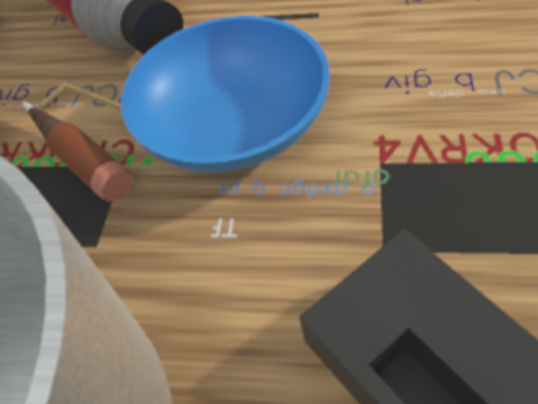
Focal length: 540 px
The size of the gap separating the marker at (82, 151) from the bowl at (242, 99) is 0.013 m.
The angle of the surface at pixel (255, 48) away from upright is 41°.
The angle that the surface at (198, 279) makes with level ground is 0°.
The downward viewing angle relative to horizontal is 54°.
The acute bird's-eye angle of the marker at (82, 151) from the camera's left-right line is 44°.
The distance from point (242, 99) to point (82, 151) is 0.080 m.
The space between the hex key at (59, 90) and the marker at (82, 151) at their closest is 0.007 m.
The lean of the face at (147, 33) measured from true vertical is 0°.
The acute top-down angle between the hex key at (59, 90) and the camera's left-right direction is 31°.
